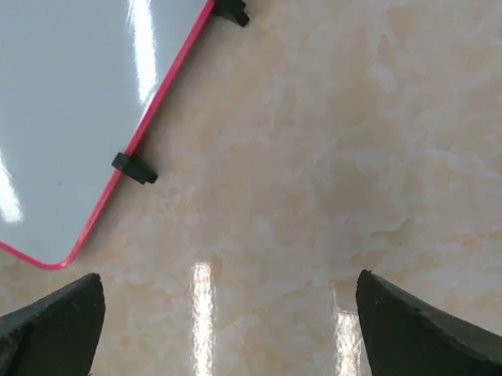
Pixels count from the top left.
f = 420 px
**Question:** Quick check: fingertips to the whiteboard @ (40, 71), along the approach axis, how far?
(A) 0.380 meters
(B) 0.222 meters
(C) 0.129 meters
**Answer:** B

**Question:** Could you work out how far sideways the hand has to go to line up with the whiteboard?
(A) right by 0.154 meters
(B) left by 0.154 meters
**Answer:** B

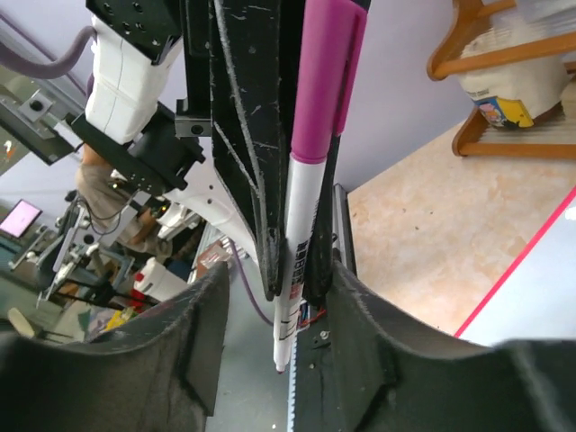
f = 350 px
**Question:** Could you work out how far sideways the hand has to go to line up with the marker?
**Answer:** right by 0.014 meters

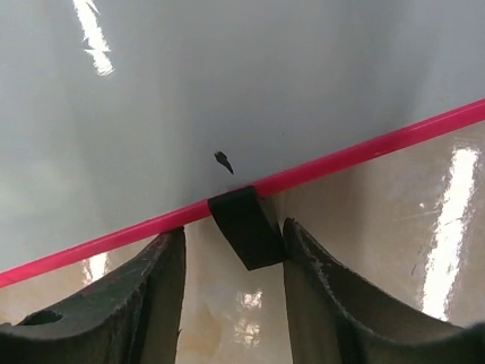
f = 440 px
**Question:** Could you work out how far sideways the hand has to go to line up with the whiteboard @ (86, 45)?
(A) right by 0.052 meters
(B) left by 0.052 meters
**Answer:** B

